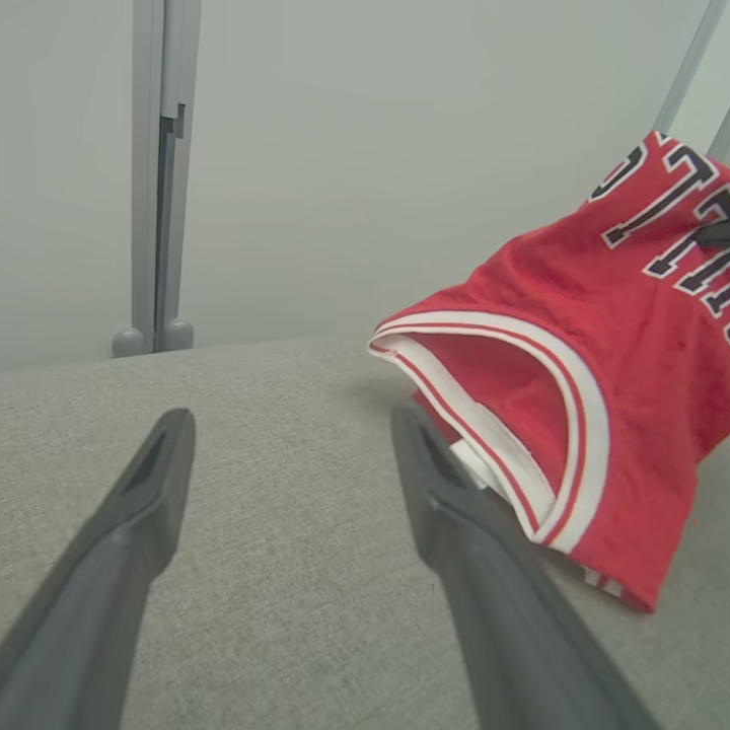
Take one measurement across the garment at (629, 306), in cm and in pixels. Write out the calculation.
Actual size ~ 19.8 cm
Endpoints: (499, 491), (727, 170)
Size in pixels = sqrt((727 - 499)**2 + (491 - 170)**2) = 394 px
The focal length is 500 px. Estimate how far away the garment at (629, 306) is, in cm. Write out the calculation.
Distance from the camera = focal length * actual size / size in pixels = 500 * 19.8 / 394 = 25.1 cm
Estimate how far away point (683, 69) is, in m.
0.942
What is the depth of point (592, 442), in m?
0.245
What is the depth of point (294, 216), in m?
0.691
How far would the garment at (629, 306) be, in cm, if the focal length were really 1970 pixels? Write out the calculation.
Distance from the camera = focal length * actual size / size in pixels = 1970 * 19.8 / 394 = 99.0 cm
